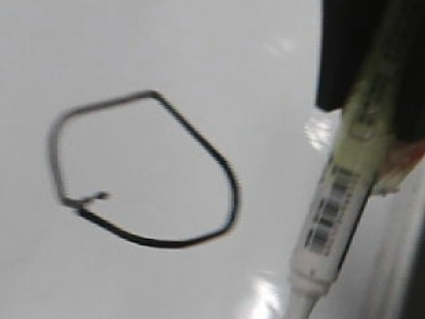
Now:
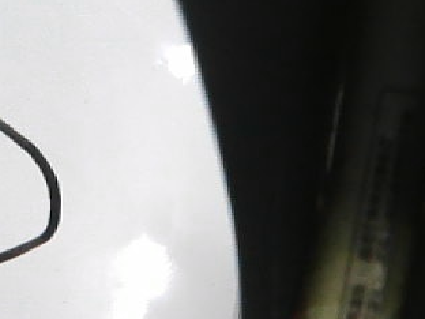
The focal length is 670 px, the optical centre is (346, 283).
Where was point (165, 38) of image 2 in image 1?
hidden
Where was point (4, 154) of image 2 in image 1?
[203, 164]
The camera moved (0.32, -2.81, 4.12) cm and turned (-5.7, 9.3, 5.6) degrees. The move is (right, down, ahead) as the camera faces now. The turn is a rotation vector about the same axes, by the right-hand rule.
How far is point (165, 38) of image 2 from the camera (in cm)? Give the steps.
Match in image 1: hidden, so can't triangulate
Depth by eye ≈ 29.0 cm
